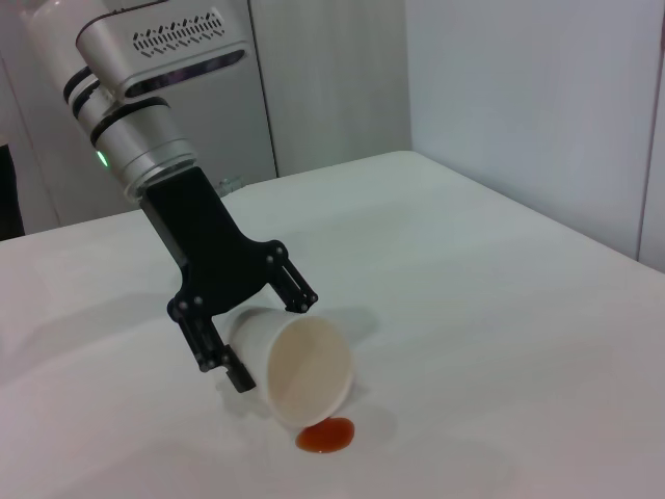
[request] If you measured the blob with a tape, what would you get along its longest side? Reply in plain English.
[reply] Based on the photo, the length of the blob is estimated at 3.7 cm.
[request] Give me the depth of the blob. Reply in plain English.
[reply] The distance from the camera to the blob comes out to 41.8 cm.
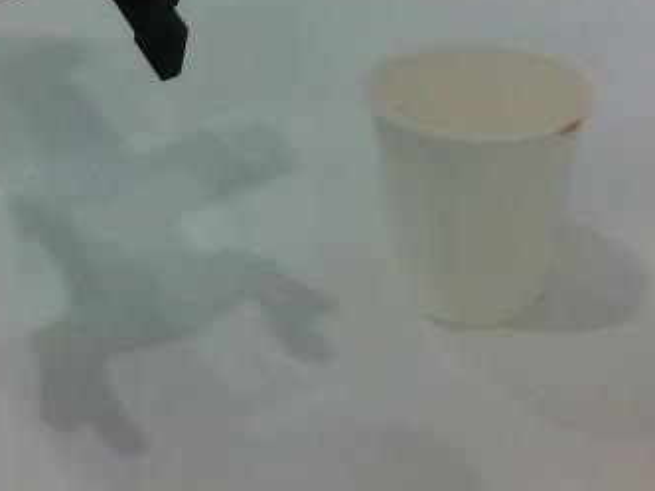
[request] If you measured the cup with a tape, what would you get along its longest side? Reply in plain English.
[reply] Based on the photo, the length of the cup is estimated at 10.1 cm.
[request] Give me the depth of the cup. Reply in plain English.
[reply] The distance from the camera to the cup comes out to 38.5 cm.
